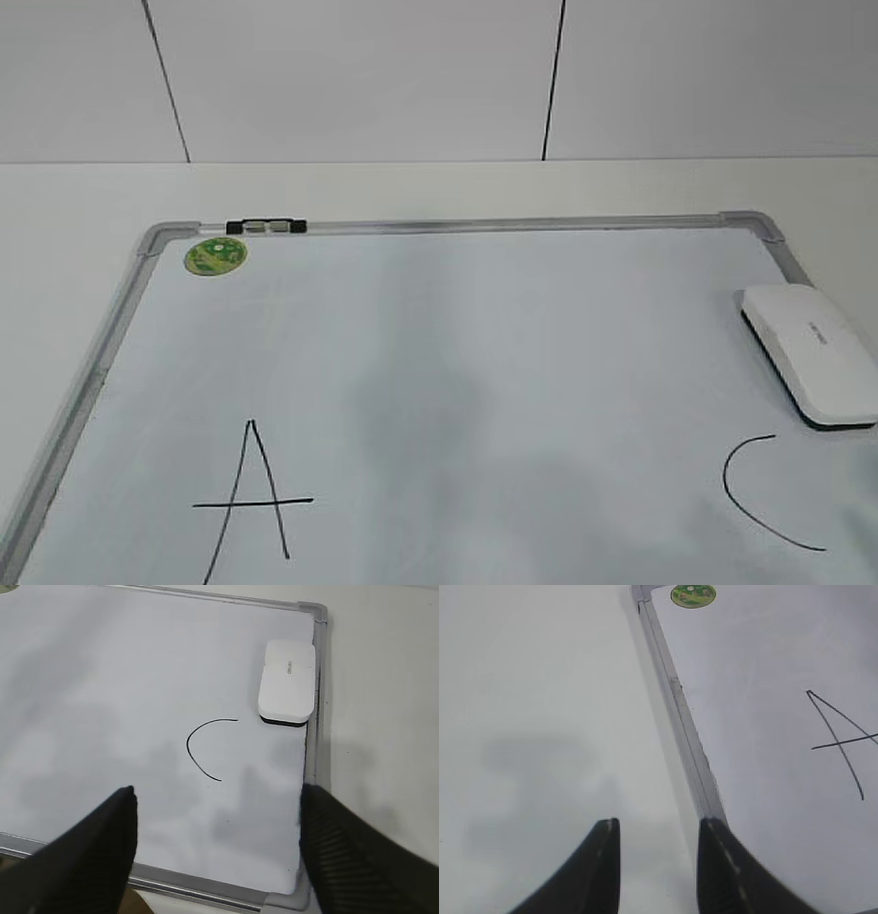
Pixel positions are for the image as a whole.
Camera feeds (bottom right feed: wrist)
[INFO] true distance pixel (x=605, y=626) to the white table at (x=507, y=719) (mm): 178
[INFO] true distance pixel (x=806, y=832) to pixel (x=503, y=827) (mm): 251
[INFO] true distance pixel (x=689, y=814) to pixel (x=872, y=879) (mm): 146
[INFO] true distance pixel (x=468, y=663) to pixel (x=805, y=794) (mm): 385
[INFO] the white table at (x=507, y=719) vs pixel (x=503, y=827) depth delta (mm): 72
[INFO] pixel (x=806, y=832) or pixel (x=468, y=663) nearer camera: pixel (x=806, y=832)
[INFO] farther target (pixel (x=805, y=794), pixel (x=605, y=626)): pixel (x=605, y=626)
